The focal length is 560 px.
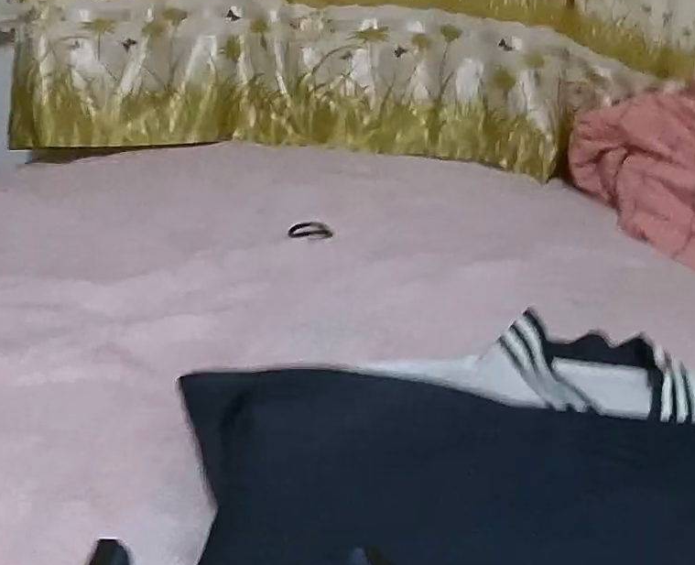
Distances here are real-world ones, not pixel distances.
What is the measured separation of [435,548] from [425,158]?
988 mm

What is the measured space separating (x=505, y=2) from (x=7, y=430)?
3.642 ft

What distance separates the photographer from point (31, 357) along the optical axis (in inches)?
14.02

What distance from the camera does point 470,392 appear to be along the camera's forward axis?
1.046 feet

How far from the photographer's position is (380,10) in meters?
1.068

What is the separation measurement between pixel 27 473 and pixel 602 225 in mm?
935

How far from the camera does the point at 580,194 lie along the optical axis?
1.089 metres

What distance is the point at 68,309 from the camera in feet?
1.415

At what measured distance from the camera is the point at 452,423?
0.293 meters

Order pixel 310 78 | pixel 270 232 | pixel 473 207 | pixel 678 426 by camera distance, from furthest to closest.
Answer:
pixel 310 78 → pixel 473 207 → pixel 270 232 → pixel 678 426

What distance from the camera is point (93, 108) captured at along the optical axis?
100.7cm

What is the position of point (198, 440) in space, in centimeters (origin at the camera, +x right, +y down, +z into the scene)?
(-7.7, 8.1, 27.5)

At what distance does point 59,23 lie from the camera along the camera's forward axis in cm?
92.3

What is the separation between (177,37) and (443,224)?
670 millimetres

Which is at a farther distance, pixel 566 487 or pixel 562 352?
pixel 562 352

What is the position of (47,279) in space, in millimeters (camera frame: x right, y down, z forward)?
(-282, -12, 482)

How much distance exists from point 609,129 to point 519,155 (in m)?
0.209

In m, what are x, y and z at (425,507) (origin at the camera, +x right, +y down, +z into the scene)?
(0.037, 0.098, 0.236)

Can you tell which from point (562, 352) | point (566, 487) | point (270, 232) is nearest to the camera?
point (566, 487)

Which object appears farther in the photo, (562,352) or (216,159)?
(216,159)

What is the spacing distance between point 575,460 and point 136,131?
1.026m

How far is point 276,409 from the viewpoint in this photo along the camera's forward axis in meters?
0.288

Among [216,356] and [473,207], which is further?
[473,207]
